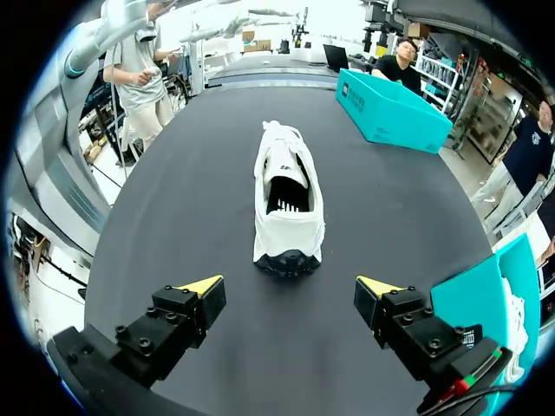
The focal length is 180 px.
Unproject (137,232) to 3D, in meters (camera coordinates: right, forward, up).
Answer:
(-0.291, 0.253, -0.037)

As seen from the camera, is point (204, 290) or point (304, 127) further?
point (304, 127)

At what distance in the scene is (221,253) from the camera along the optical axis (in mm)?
248

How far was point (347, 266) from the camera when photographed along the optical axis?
0.808 ft

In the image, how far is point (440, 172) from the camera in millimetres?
408

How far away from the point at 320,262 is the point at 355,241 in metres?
0.069

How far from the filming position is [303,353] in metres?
0.176

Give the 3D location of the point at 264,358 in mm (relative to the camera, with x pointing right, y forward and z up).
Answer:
(-33, 169, -177)

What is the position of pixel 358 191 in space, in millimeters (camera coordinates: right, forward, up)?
(129, 331, 41)

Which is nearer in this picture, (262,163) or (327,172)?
(262,163)

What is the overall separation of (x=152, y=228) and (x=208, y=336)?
0.215 metres

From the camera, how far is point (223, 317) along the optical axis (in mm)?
196

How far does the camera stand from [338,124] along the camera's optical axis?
0.490 meters

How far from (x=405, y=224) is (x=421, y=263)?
0.258 ft

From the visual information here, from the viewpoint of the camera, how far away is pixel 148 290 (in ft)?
0.652

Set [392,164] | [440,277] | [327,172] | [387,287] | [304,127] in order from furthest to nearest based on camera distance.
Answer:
[304,127], [392,164], [327,172], [440,277], [387,287]

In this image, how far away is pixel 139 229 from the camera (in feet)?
0.844

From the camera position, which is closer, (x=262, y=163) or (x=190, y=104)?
(x=262, y=163)

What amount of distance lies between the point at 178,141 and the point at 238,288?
1.458ft

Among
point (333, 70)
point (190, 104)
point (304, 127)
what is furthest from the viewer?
point (333, 70)

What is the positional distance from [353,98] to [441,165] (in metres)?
0.367

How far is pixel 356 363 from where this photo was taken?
6.46 inches

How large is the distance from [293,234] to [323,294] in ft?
0.366
